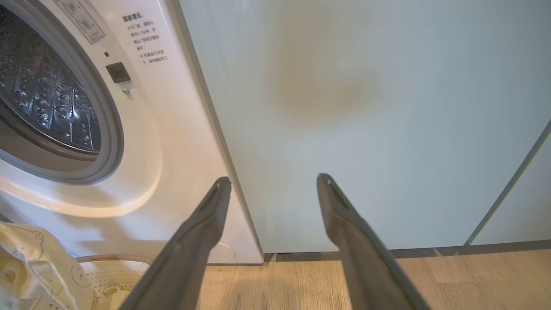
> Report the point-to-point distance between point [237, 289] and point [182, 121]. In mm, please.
413 mm
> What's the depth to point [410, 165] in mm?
289 mm
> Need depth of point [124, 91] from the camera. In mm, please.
261 mm
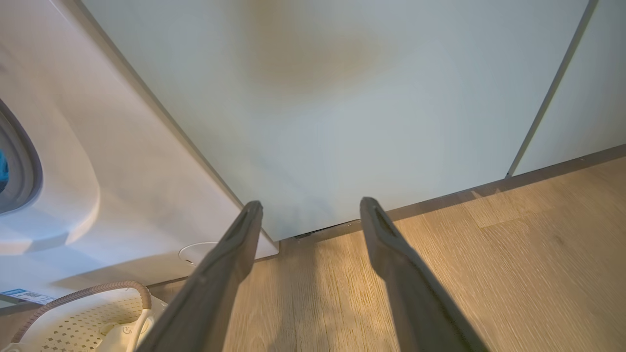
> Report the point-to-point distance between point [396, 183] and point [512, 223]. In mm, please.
255 mm
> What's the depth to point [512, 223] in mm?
423 mm
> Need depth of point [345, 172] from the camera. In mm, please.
320 mm
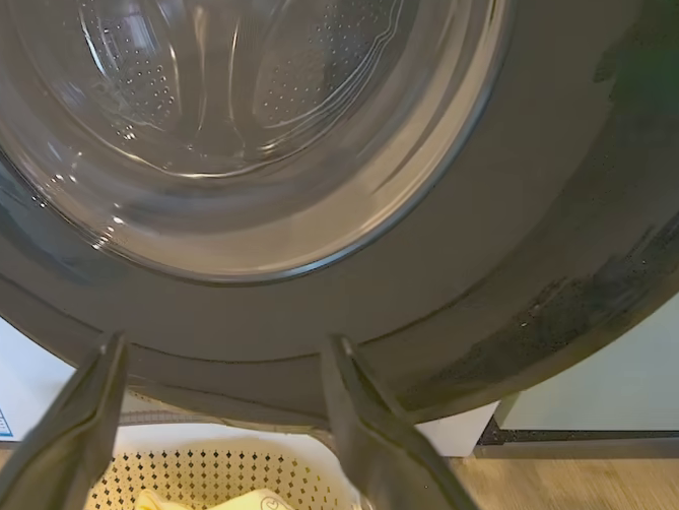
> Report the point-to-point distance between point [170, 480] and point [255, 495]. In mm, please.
115 mm
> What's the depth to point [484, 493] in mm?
585 mm
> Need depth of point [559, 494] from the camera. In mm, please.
603 mm
